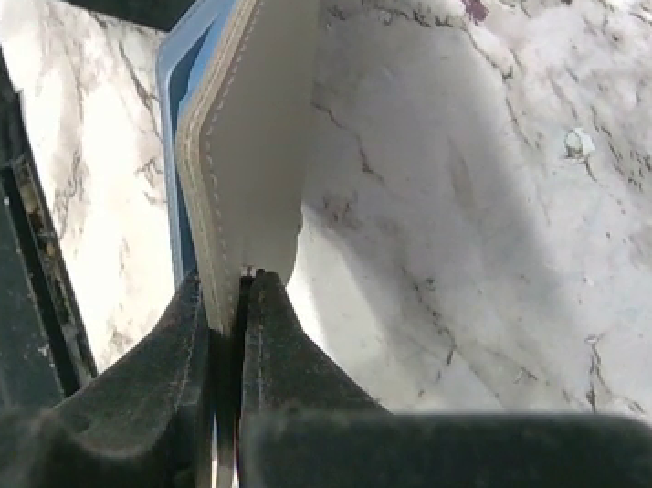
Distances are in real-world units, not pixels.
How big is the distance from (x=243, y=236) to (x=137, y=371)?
4.3cm

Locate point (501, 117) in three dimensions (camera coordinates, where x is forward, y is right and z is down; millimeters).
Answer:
(193, 46, -34)

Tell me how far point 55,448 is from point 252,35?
9.3cm

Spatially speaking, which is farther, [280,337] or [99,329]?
[99,329]

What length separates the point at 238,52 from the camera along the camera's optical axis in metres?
0.115

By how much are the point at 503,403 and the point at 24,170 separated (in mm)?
242

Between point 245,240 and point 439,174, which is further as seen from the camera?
point 439,174

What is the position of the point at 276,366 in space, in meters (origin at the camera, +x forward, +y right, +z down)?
(0.095, -0.007, 0.016)

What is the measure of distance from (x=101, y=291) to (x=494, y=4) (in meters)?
0.193

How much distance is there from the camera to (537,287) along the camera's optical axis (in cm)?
19.3

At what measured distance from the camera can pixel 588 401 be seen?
0.618 feet

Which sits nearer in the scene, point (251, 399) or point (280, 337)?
point (251, 399)

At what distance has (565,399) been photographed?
0.192 m

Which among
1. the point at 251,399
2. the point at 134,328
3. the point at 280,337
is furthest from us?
the point at 134,328

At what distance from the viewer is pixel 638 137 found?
17.5 cm

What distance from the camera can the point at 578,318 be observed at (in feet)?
0.616

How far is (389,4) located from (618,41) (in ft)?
0.213

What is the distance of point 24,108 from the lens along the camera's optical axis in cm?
31.5

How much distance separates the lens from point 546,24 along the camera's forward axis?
0.184 m

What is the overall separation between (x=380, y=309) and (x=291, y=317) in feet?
0.346

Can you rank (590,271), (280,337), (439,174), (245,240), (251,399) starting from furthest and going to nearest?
(439,174)
(590,271)
(245,240)
(280,337)
(251,399)

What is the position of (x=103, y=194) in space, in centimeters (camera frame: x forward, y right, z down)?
(29.0, -9.2, -2.0)

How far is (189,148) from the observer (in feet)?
0.340
